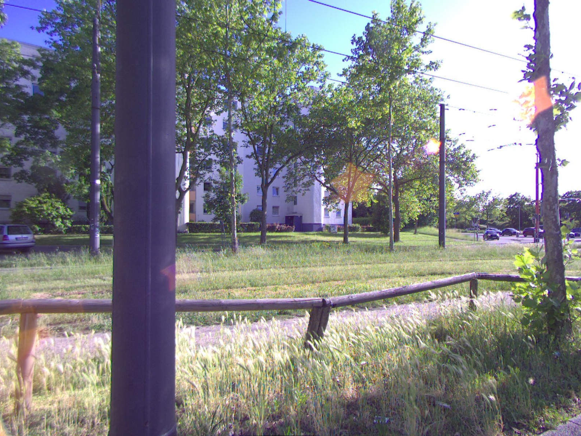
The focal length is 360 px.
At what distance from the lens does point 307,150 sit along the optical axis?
30.7m

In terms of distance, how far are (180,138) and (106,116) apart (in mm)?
22008

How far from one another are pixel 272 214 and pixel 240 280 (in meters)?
44.5

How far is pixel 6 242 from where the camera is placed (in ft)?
56.2

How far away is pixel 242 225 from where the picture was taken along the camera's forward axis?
1742 inches

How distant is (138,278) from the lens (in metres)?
8.59

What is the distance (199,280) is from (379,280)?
13.9ft

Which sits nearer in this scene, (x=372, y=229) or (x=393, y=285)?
(x=393, y=285)

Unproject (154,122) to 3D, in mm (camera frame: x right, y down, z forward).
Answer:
(-703, -474, 1843)

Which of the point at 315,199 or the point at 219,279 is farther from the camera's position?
the point at 315,199

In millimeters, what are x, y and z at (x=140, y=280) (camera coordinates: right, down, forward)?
(-3220, 1289, 7622)

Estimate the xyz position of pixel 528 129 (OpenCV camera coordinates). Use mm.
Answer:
(2960, -1047, 4483)

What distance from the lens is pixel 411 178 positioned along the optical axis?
39.3 meters

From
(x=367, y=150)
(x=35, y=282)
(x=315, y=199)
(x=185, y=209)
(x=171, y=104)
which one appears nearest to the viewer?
(x=171, y=104)

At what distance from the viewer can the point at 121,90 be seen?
1764mm

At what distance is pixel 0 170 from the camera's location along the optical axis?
114ft

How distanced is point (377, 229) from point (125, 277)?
46632 millimetres

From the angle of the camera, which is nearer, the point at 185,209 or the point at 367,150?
the point at 367,150

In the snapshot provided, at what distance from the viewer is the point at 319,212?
172ft

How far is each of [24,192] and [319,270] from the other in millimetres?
37557

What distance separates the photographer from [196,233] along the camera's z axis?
33.2 meters

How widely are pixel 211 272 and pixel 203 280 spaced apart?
1418mm

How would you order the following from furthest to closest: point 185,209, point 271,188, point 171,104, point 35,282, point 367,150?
point 271,188 > point 185,209 > point 367,150 > point 35,282 > point 171,104
